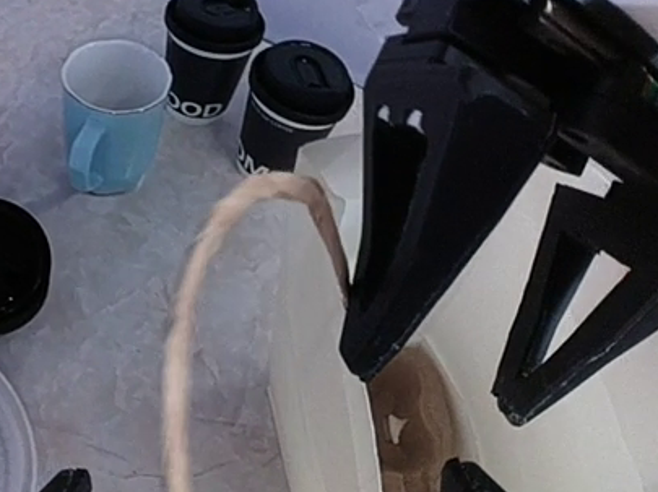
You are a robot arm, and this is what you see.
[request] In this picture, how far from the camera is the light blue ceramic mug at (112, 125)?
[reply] 14.6 inches
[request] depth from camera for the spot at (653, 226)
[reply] 5.2 inches
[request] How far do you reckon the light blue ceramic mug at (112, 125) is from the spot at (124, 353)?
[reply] 6.4 inches
